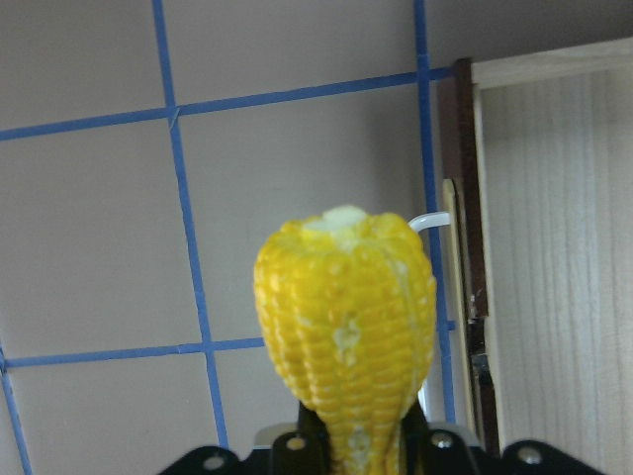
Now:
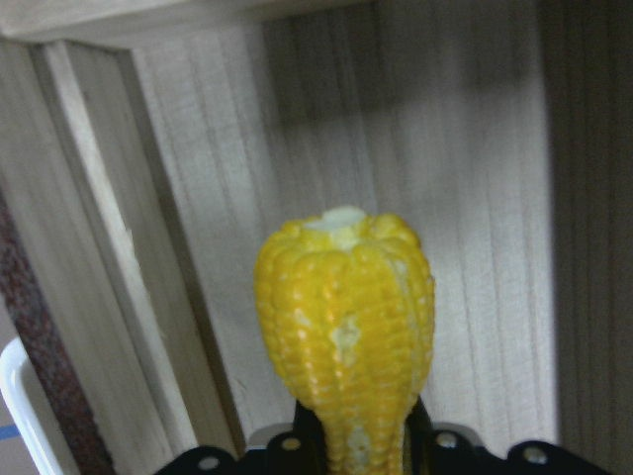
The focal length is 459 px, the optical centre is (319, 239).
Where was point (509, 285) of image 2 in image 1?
out of view
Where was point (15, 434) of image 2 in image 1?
hidden
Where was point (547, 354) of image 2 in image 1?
out of view
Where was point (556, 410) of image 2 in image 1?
out of view
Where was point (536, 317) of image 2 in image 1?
out of view
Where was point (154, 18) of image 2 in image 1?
[516, 75]
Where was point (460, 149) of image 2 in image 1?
out of view
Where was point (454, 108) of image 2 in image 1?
out of view
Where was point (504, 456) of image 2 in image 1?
on the gripper
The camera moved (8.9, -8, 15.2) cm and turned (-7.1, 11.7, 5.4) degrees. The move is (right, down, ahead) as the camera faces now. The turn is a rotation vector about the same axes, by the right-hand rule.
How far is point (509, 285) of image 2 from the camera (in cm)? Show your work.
Same point in image 1: out of view, so can't triangulate
Depth ≈ 18.7 cm
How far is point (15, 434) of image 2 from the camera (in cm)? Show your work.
Same point in image 1: hidden, so can't triangulate
Depth ≈ 31.6 cm
